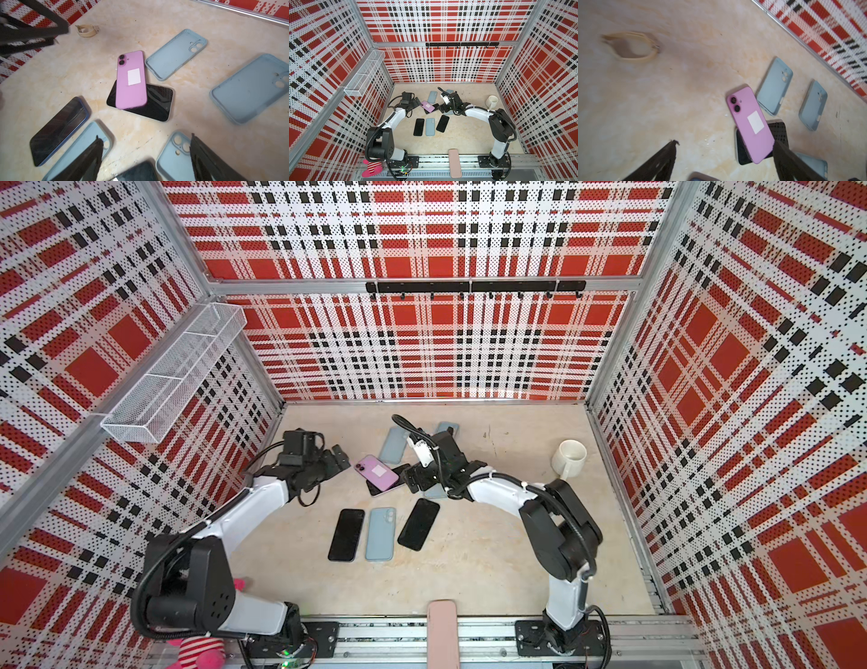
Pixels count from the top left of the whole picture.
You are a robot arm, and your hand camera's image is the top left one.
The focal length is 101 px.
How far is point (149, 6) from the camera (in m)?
0.357
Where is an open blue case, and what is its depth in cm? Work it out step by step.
Position in the image: (175, 54)
Edge pixels: (152, 72), (198, 34)
Size in pixels = √((198 − 152)² + (72 − 34)²) = 60 px
Real size ≈ 15.3 cm
Depth = focal length × real size / size in pixels = 101 × 15.3 / 60 = 25.8 cm
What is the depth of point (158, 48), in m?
0.280
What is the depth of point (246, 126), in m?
0.176
